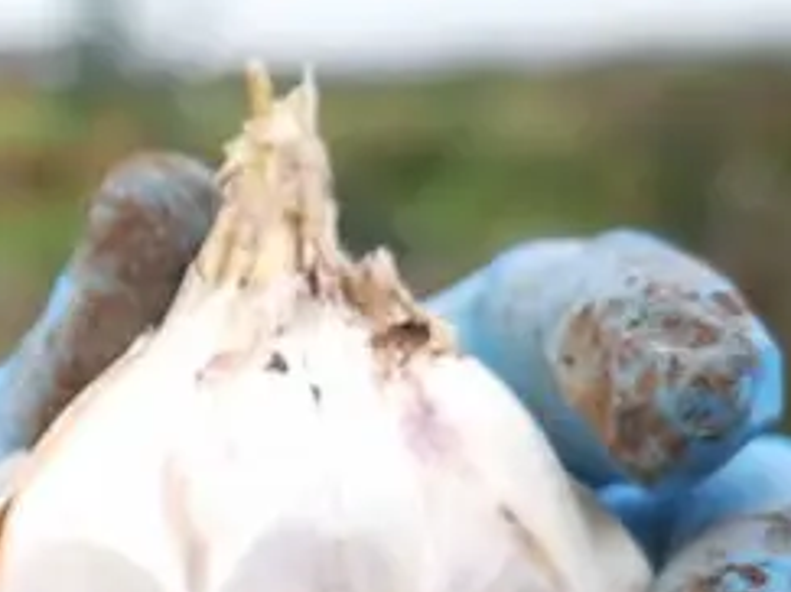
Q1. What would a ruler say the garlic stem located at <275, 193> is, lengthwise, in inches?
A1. 0.7 in

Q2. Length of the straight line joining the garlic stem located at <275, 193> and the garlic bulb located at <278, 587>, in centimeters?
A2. 3.9 cm

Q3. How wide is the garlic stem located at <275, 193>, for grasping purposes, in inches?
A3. 0.4 in

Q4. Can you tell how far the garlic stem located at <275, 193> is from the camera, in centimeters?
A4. 31.5 cm

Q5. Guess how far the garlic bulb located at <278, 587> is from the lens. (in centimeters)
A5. 29.7 cm

